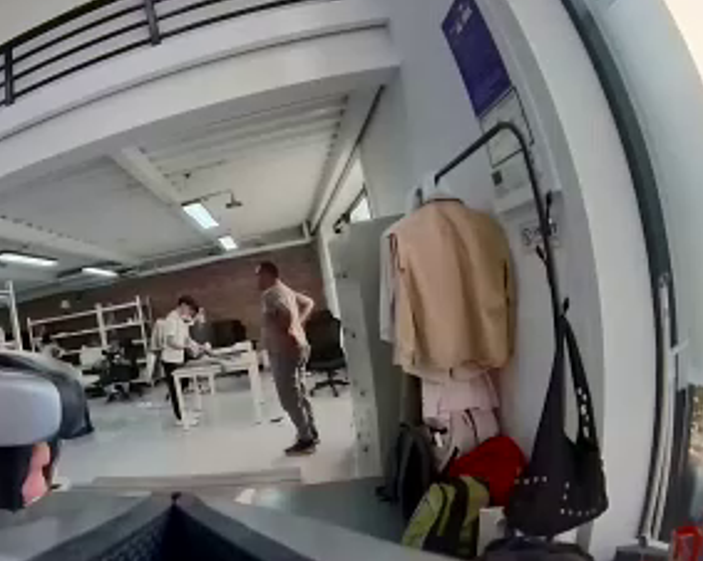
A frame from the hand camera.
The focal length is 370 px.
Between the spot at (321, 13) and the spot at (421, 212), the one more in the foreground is the spot at (421, 212).
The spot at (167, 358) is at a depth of 4.37 m.
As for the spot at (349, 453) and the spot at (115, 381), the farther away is the spot at (115, 381).
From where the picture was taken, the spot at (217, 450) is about 3.45 m away.
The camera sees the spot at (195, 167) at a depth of 3.59 m.
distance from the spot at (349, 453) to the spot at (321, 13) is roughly 3.36 m
